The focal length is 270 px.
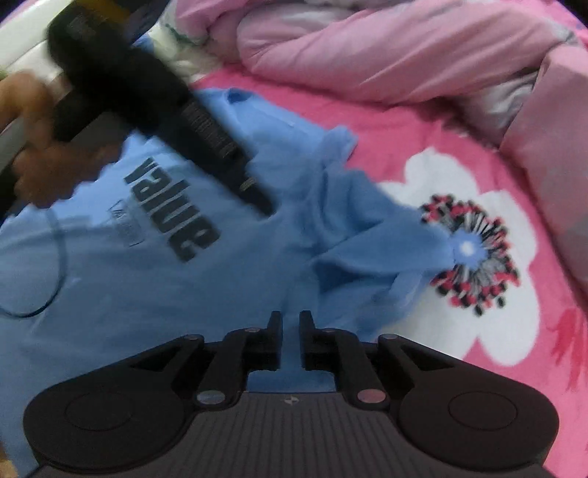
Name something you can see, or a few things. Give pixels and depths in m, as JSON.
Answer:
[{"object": "pink bedspread", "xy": [386, 121], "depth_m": 0.360}]

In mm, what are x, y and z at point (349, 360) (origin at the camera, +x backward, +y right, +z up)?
(-73, 16, -32)

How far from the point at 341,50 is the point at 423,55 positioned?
109 millimetres

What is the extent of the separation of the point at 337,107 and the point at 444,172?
0.178 meters

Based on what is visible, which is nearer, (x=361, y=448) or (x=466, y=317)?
(x=361, y=448)

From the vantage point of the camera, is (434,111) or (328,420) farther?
(434,111)

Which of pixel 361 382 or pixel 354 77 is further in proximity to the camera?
pixel 354 77

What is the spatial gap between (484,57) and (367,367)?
333 millimetres

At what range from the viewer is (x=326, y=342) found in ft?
0.306

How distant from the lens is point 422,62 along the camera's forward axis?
26.6 centimetres

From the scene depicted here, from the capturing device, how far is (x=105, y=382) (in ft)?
0.175

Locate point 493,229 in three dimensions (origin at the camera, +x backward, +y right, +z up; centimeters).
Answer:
(-23.7, 21.6, 2.1)

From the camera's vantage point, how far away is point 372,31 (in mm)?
254

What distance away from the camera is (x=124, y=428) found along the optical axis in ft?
0.130

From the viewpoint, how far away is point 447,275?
227 mm

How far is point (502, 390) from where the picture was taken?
0.048m

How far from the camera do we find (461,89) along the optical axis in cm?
24.6

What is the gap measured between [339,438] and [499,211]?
313 mm
